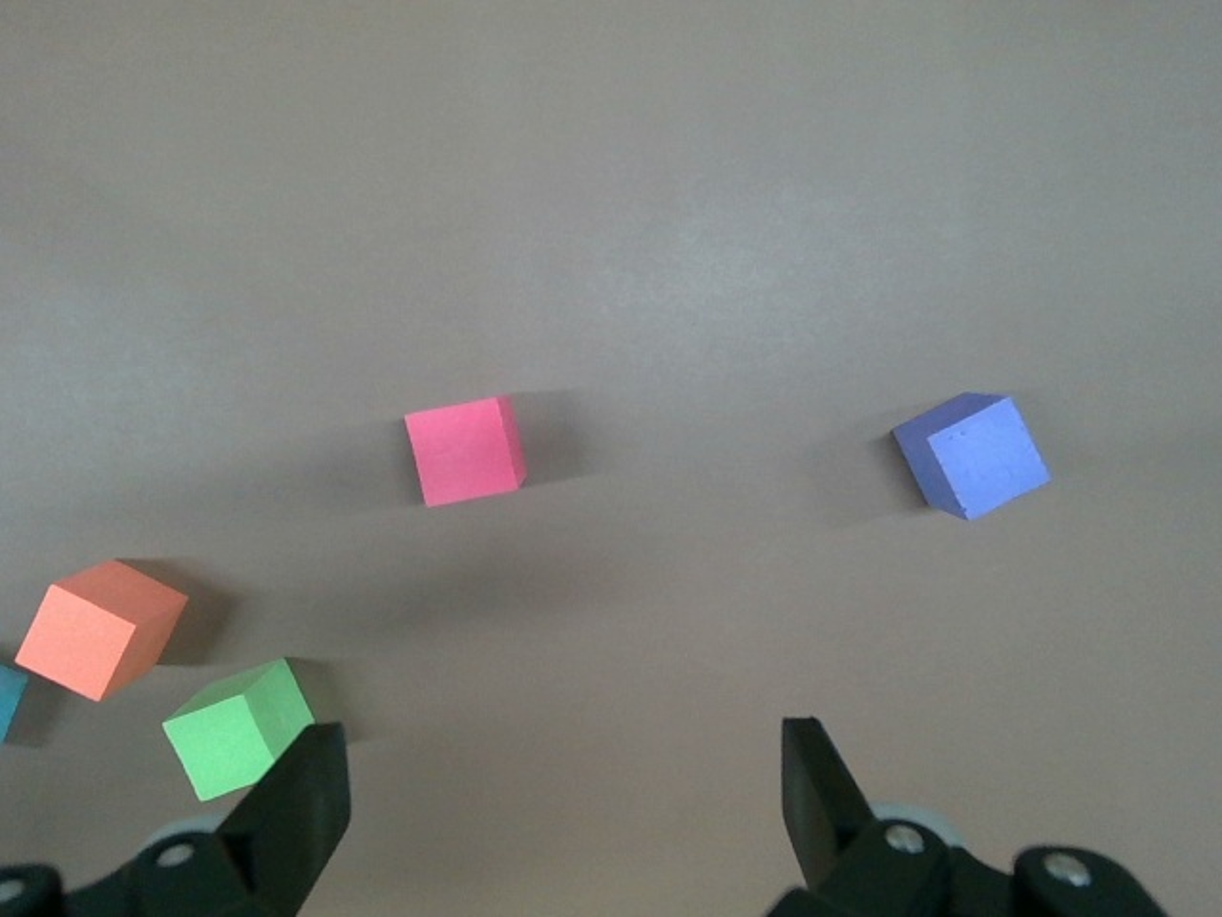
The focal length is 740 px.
**Claim one: the purple cube seen at 969,449 sits left of the red block seen at 464,444. Claim two: the purple cube seen at 969,449 sits right of the red block seen at 464,444. Which claim is false, the second claim or the first claim?**
the first claim

**If someone named the wrong side of the orange block seen at 104,621 for the red block seen at 464,444 from the camera's view, which side would the error say: left or right?**
left

**With x increasing to the right across the image, is the x-coordinate of the orange block seen at 104,621 less than that of the purple cube seen at 969,449?**
yes

**Sharing only one half of the picture, right or left, which half would mostly show the green block seen at 239,725?**
left

